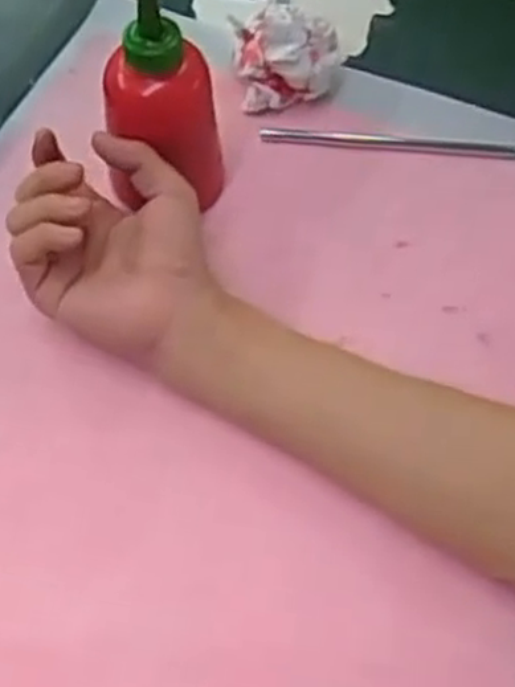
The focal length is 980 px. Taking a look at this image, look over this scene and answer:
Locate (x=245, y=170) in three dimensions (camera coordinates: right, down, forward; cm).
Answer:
(-0.8, -10.7, 59.7)

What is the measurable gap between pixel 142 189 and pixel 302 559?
8.03 inches

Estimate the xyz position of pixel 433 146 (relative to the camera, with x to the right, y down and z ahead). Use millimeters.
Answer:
(106, -120, 599)

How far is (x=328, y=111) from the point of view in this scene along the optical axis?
0.60m

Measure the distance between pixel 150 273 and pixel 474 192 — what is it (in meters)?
0.21

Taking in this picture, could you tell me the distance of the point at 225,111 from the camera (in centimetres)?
60.6

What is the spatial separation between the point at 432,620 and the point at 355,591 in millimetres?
37

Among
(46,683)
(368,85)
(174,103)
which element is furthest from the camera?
(368,85)

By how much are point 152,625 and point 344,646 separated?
0.294 feet

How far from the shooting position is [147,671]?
460 millimetres

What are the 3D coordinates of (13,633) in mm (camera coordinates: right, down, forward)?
(-114, 134, 460)

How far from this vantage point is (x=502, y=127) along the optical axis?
605mm

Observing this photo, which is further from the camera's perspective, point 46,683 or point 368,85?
point 368,85

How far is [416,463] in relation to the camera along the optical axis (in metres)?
0.45

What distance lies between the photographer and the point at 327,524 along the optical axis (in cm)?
49.1

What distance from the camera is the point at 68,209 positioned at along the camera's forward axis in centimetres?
48.0

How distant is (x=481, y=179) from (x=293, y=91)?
0.12 metres

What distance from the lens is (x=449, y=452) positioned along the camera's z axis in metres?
0.44

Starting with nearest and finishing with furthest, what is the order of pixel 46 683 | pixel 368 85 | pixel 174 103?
pixel 46 683
pixel 174 103
pixel 368 85

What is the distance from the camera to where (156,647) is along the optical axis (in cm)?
46.5

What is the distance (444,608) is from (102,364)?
205 millimetres

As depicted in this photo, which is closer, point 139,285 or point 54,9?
point 139,285
